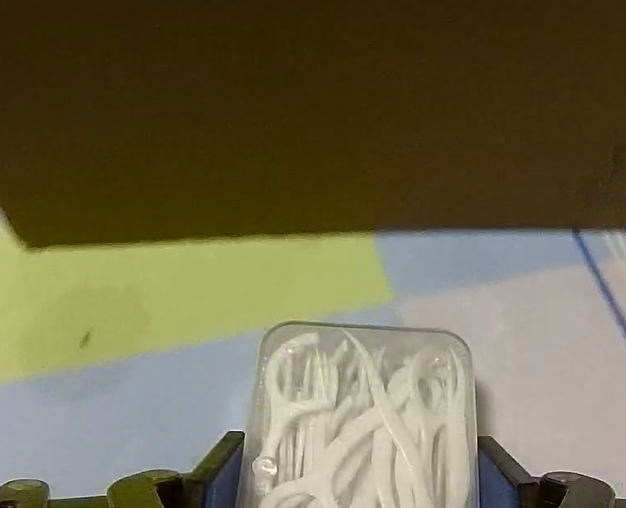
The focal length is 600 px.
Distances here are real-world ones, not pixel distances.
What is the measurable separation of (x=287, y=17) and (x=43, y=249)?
135 millimetres

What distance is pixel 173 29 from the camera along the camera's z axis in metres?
0.15

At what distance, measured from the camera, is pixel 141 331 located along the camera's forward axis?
0.20 metres

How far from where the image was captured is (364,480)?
4.63 inches

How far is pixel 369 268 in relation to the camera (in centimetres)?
20.9

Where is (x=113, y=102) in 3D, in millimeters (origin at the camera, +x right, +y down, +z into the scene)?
(-59, -45, 172)

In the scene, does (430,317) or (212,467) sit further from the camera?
(430,317)

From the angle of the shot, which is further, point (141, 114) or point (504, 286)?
point (504, 286)

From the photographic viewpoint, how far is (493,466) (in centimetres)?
10.9

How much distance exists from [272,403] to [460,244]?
109 mm

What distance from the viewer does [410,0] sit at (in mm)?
147

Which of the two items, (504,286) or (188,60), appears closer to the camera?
(188,60)

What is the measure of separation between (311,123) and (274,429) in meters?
0.09

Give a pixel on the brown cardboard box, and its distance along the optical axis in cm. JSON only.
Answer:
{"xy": [378, 63], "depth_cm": 16.3}

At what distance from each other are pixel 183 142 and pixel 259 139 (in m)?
0.02

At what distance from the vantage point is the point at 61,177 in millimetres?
195

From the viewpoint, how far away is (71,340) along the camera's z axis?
19.7 cm

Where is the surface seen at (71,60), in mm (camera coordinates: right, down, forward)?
(-69, -56, 159)
